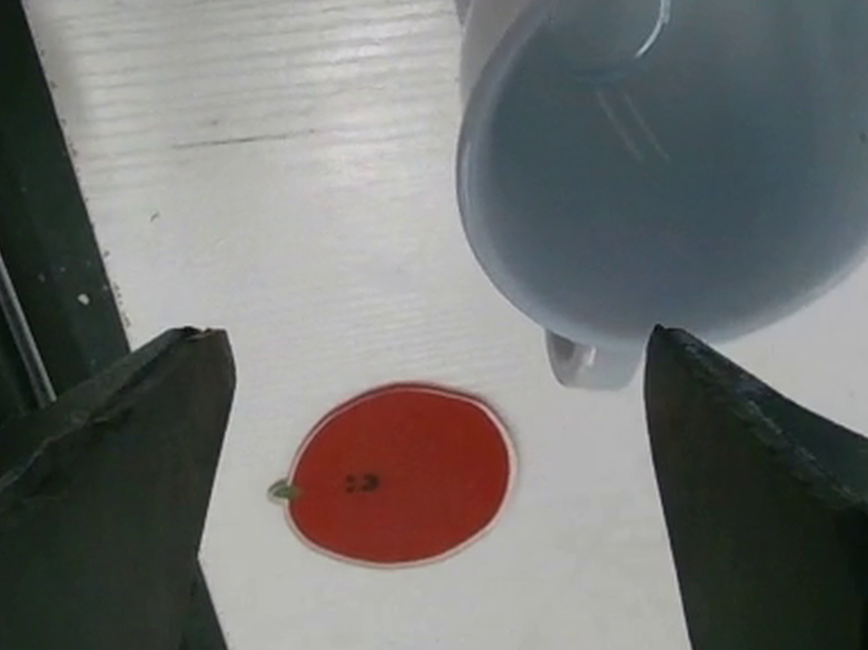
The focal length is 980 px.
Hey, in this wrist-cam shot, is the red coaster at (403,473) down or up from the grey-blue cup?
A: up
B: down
B
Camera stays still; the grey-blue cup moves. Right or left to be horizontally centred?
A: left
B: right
A
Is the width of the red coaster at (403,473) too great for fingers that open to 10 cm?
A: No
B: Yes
A
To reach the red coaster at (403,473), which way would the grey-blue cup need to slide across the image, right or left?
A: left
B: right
A
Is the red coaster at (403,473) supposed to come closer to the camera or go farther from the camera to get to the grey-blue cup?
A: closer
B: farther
A
